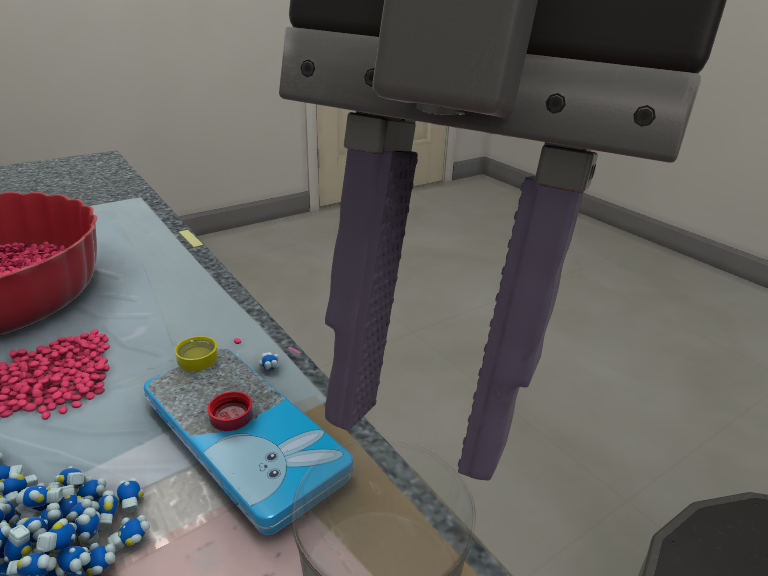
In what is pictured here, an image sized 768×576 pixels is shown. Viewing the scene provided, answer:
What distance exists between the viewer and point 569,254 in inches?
93.27

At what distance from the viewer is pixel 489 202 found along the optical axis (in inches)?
113.22

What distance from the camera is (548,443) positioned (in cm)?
141.3

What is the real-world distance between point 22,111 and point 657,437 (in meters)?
2.210

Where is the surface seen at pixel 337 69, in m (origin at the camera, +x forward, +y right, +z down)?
(0.159, -0.013, -0.062)

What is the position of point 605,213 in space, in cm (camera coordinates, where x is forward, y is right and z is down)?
(266.3, 105.5, -35.5)

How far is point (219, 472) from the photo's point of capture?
0.332m

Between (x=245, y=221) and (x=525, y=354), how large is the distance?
8.118 feet

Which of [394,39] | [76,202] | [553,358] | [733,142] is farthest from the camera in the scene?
[733,142]

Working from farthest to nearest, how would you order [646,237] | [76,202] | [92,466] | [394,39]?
1. [646,237]
2. [76,202]
3. [92,466]
4. [394,39]

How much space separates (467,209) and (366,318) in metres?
2.662

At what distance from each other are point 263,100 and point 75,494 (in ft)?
7.354

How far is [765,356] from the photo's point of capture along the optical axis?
69.54 inches

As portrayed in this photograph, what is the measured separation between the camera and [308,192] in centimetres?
265.7

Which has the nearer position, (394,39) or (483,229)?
(394,39)

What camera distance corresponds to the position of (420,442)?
1.404 meters

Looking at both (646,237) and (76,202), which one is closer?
(76,202)

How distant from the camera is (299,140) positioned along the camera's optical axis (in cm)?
252.5

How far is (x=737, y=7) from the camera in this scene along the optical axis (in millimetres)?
2005

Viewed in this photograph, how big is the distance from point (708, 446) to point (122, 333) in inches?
57.19

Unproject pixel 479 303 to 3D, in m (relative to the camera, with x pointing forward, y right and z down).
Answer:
(1.999, 0.342, 0.055)

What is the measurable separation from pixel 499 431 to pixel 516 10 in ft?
0.391

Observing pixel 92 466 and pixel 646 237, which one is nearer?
pixel 92 466
